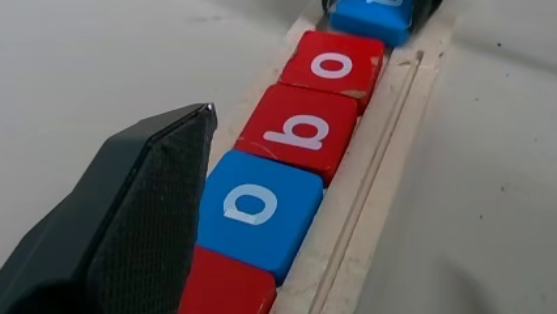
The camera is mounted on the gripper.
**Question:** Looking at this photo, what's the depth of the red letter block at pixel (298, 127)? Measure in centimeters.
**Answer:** 15.9 cm.

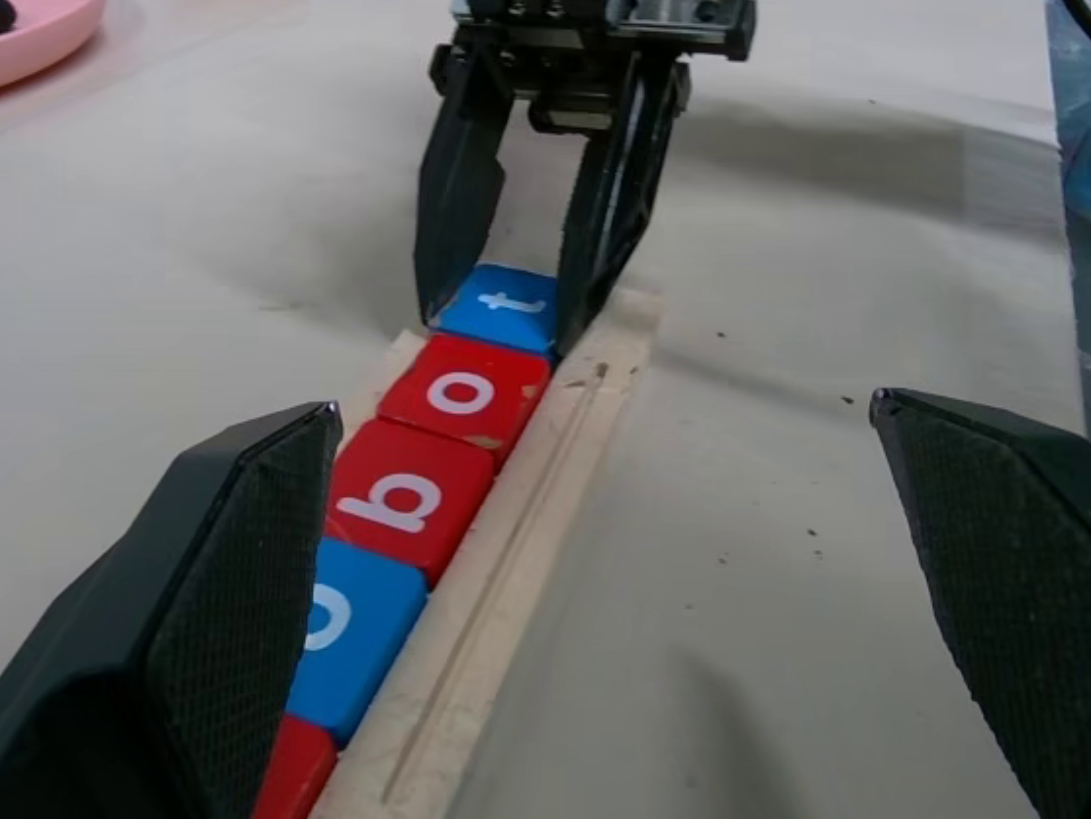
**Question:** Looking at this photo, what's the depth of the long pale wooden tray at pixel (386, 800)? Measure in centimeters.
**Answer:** 11.3 cm.

